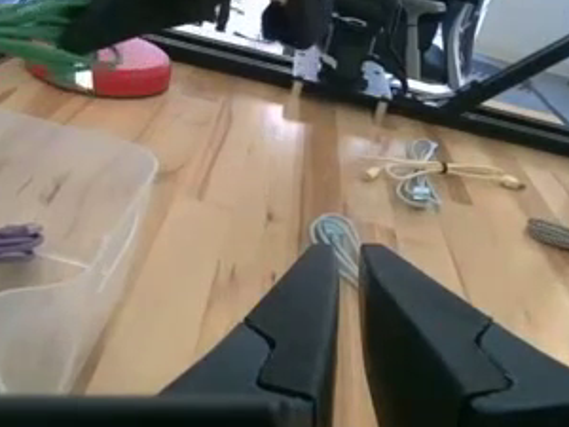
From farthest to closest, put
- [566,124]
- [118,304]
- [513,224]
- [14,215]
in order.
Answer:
1. [566,124]
2. [513,224]
3. [14,215]
4. [118,304]

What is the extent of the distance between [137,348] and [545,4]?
459.4 cm

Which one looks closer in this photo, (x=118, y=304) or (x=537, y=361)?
(x=537, y=361)

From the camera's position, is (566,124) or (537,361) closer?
(537,361)

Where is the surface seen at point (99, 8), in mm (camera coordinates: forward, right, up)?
(289, -88, 98)

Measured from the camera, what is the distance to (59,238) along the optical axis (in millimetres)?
390

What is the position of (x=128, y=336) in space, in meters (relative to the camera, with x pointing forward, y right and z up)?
(0.331, -0.082, -0.064)

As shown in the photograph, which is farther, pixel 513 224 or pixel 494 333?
pixel 513 224

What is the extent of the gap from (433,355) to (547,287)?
454mm

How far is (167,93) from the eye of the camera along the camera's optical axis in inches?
25.43

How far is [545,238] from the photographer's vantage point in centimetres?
54.6

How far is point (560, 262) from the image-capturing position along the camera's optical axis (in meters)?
0.523

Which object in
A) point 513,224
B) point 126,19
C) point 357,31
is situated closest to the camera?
point 126,19

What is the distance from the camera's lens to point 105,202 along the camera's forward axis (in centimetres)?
44.0

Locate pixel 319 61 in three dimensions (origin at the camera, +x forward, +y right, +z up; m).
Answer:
(0.765, 0.045, 0.192)

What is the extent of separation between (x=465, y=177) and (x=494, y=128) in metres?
0.165

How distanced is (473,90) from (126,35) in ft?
1.828

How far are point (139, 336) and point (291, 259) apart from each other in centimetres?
13.3

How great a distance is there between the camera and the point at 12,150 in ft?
1.156

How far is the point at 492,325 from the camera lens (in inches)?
2.96

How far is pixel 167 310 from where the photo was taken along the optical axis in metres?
0.356

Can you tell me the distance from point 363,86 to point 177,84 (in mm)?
228

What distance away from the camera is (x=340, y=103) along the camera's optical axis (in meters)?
0.752
